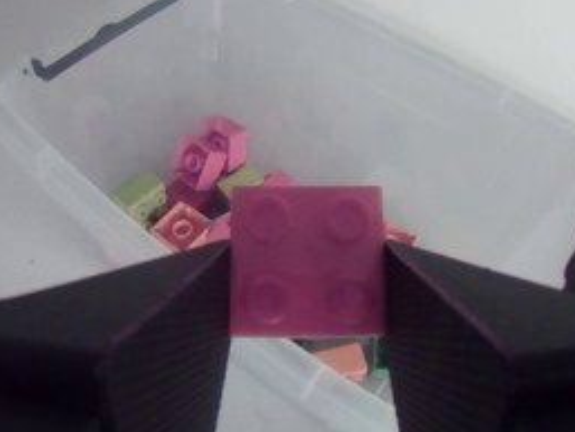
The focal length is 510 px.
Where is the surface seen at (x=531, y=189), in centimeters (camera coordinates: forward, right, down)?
(26.0, 13.5, -1.1)

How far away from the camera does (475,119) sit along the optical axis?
25.8cm

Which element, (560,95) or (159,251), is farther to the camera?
(560,95)

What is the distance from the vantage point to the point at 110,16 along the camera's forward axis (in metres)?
0.270

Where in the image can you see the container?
(79,155)

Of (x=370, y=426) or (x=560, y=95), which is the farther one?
(x=560, y=95)

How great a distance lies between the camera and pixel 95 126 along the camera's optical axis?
0.986 ft

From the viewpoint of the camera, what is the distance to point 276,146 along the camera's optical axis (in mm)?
373

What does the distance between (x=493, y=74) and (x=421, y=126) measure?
0.981 feet

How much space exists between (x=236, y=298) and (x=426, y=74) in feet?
0.665

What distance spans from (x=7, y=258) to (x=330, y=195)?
35.0cm

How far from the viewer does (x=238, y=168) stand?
387mm

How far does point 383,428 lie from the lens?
14.9 centimetres

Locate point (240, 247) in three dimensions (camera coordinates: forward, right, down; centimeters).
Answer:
(10.2, -0.9, 0.6)

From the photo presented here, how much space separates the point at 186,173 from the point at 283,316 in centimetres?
27.7

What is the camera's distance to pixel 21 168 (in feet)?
1.344

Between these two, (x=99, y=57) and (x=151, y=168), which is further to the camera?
(x=151, y=168)

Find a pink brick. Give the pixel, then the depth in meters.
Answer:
(307, 260), 0.101 meters

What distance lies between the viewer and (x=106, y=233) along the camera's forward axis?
19.1cm
